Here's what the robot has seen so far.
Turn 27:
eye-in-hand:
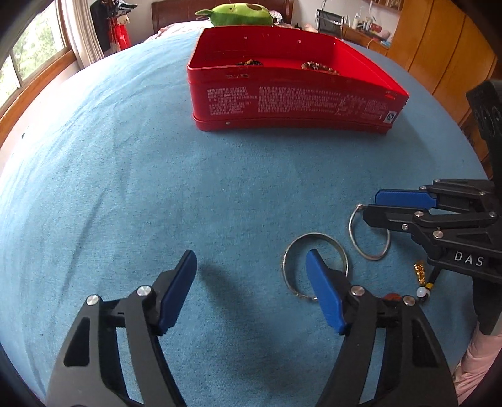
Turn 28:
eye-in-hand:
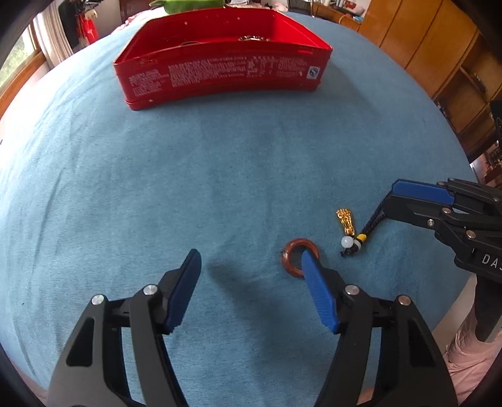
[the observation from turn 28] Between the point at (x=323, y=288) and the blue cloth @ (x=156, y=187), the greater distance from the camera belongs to the blue cloth @ (x=156, y=187).
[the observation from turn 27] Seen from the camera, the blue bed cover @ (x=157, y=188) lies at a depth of 145 millimeters.
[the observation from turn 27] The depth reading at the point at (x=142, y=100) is 207 millimeters.
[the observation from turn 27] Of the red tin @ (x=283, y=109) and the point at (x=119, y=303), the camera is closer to the point at (x=119, y=303).
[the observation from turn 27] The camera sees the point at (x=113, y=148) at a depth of 165 millimeters.
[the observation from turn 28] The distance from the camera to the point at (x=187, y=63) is 145 millimeters.
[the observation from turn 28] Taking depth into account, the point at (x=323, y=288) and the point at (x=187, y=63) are 215 millimeters apart.
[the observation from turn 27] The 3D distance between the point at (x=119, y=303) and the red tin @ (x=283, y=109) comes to 191 millimeters.
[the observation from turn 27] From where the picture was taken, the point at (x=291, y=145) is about 173 millimeters away.
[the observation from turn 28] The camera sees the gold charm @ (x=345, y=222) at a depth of 152 millimeters.
